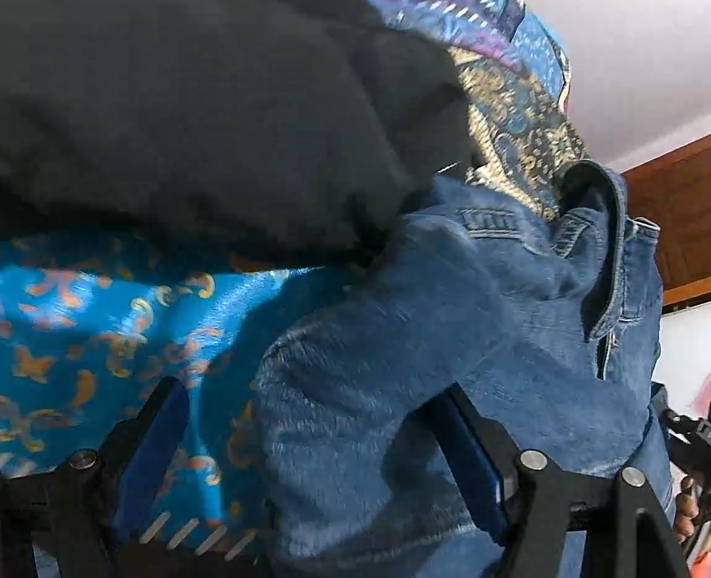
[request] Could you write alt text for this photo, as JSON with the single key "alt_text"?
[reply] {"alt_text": "Gripper fingers in front of a rumpled denim garment and black cloth on a shiny blue fabric with gold and orange motifs"}
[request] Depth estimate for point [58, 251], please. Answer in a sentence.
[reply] Point [58, 251] has a depth from the camera of 10.5 cm.
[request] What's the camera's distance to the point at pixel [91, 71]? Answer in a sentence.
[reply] In this image, the depth of the point at pixel [91, 71] is roughly 5.8 cm.
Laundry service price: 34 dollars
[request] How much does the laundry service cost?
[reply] 34 dollars
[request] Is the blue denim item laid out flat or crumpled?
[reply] crumpled
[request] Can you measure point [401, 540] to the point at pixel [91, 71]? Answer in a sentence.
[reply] distance from point [401, 540] to the point at pixel [91, 71] is roughly 13.9 cm
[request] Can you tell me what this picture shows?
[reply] A close view of crumpled blue denim and black fabric lying on shiny blue patterned cloth, with dark gripper fingers along the bottom edge.
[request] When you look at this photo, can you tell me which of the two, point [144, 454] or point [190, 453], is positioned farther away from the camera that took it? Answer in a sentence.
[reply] Between point [144, 454] and point [190, 453], the object deeper in the scene is point [190, 453].
